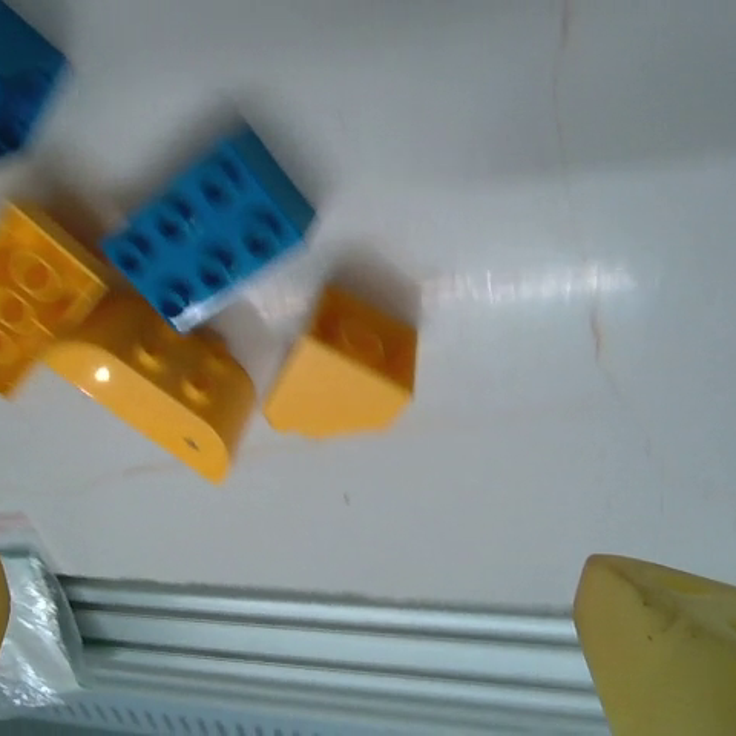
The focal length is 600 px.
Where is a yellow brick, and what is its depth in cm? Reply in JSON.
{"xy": [172, 384], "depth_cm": 16.9}
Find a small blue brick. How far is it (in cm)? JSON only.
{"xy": [230, 215], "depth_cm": 14.7}
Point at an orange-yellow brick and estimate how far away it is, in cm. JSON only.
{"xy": [36, 282], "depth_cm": 16.9}
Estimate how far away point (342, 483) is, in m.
0.213
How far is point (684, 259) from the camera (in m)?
0.147
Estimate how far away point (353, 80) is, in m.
0.142
